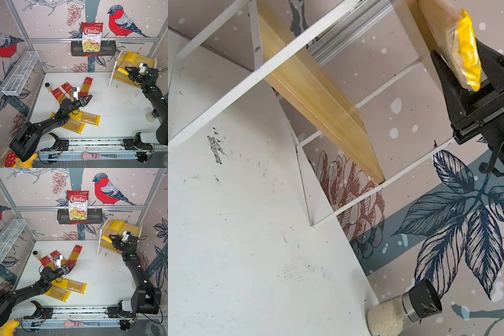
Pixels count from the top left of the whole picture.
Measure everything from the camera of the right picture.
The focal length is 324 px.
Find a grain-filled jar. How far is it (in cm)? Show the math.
Location: (400, 313)
Edge pixels: (369, 330), (436, 292)
Apparent span = √((436 − 369)² + (330 − 292)²) = 77 px
Real span ≈ 13.8 cm
Distance from the camera = focal length × real span / apparent span = 324 × 13.8 / 77 = 58.1 cm
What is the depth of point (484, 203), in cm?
70.1
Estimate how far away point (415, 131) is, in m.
0.754
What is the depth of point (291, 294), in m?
0.456
